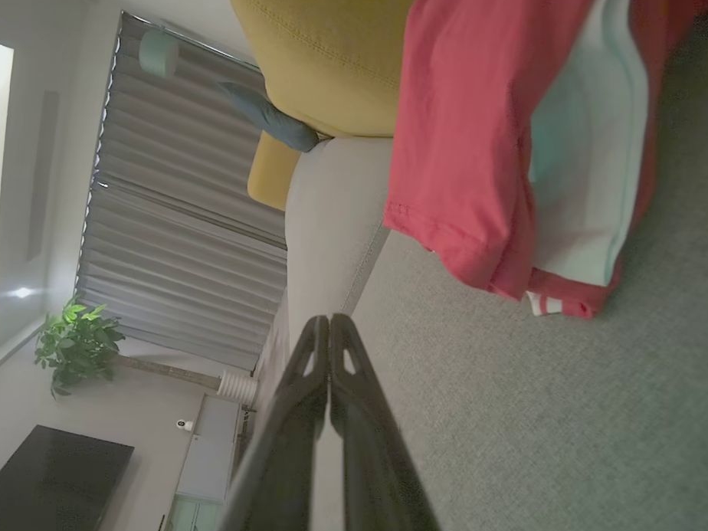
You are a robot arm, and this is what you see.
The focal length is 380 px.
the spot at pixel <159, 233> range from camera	145.5 inches.
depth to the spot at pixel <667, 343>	5.3 inches.
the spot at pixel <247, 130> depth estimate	139.9 inches.
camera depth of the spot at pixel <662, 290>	5.5 inches.
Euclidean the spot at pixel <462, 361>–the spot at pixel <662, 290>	4.1 inches.
